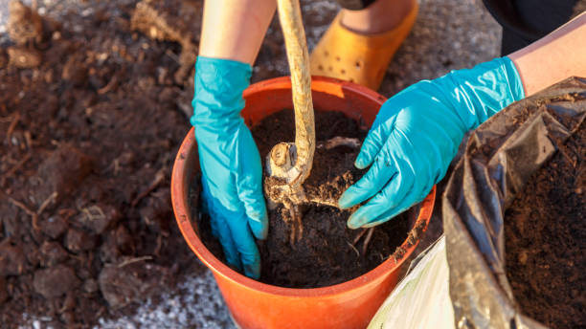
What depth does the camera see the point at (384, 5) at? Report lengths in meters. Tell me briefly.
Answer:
The z-distance from the camera to the point at (384, 5) is 0.917 meters.
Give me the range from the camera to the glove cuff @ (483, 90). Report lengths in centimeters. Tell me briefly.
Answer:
The camera sees the glove cuff @ (483, 90) at a depth of 60.1 centimeters.
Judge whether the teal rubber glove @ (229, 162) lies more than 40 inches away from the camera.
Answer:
No
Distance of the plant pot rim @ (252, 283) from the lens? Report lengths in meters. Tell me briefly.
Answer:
The plant pot rim @ (252, 283) is at a depth of 0.563 meters.
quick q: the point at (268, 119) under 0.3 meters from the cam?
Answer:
No
